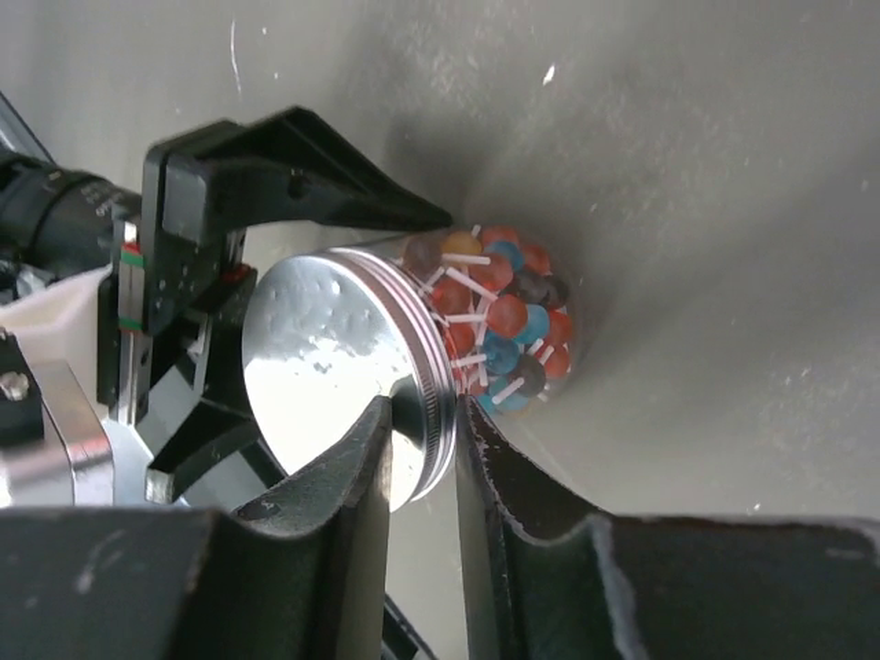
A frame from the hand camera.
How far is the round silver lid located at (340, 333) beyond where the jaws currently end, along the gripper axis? approx. 2.0 centimeters
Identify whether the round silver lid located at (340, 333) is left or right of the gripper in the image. left
